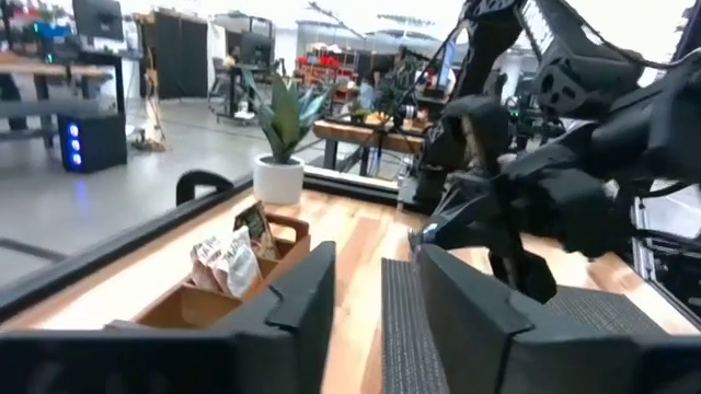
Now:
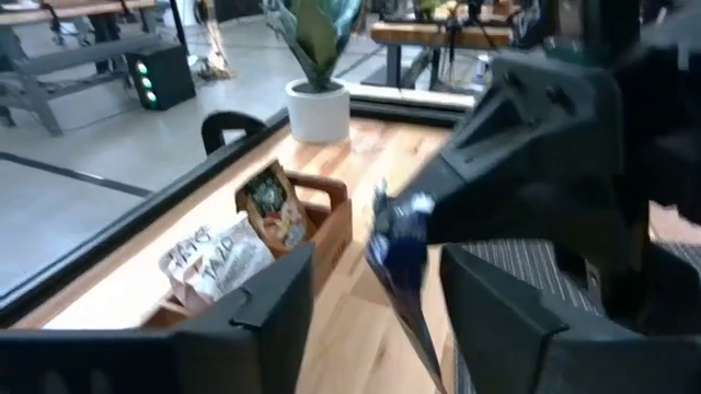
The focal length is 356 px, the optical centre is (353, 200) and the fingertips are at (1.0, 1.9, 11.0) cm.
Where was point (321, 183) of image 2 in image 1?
[291, 221]
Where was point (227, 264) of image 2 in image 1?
[235, 257]
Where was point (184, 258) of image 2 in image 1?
[204, 251]
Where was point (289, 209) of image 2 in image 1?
[266, 237]
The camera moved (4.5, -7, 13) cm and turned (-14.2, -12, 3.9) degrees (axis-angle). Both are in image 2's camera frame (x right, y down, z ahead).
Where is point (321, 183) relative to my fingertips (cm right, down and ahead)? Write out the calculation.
Same point in image 1: (291, 221)
Lens distortion: small
Without the rotation = (291, 221) rotated by (14.2, 12, -3.9) degrees = (365, 134)
Shift in y = 134 - 183 = -49 px
Pixels from centre = 134 - 200 = -66 px
Depth = (focal length * move down - pixels from centre * move ahead) / shift = (356 * (-7) - (-66) * 13) / (-49) = (-2492 - (-858)) / (-49) = -1634 / (-49) = 33.3 cm
Right of the camera = (x - centre x) * depth / focal length = (321 - 353) * 33.3 / 356 = -3.0 cm
Down from the camera = (y - centre y) * depth / focal length = (183 - 200) * 33.3 / 356 = -1.6 cm
From the fingertips = (right, down, depth) - fingertips = (-3.0, -1.6, 33.3) - (1.0, 1.9, 11.0) = (-4.0, -3.5, 22.3) cm
Between the fingers? no
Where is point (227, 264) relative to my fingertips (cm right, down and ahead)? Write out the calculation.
Same point in image 1: (235, 257)
Lens distortion: small
Without the rotation = (235, 257) rotated by (14.2, 12, -3.9) degrees = (315, 172)
Shift in y = 172 - 264 = -92 px
Pixels from centre = 172 - 200 = -28 px
Depth = (focal length * move down - pixels from centre * move ahead) / shift = (356 * (-7) - (-28) * 13) / (-92) = (-2492 - (-364)) / (-92) = -2128 / (-92) = 23.1 cm
Right of the camera = (x - centre x) * depth / focal length = (227 - 353) * 23.1 / 356 = -8.2 cm
Down from the camera = (y - centre y) * depth / focal length = (264 - 200) * 23.1 / 356 = 4.2 cm
From the fingertips = (right, down, depth) - fingertips = (-8.2, 4.2, 23.1) - (1.0, 1.9, 11.0) = (-9.2, 2.3, 12.1) cm
Between the fingers? no
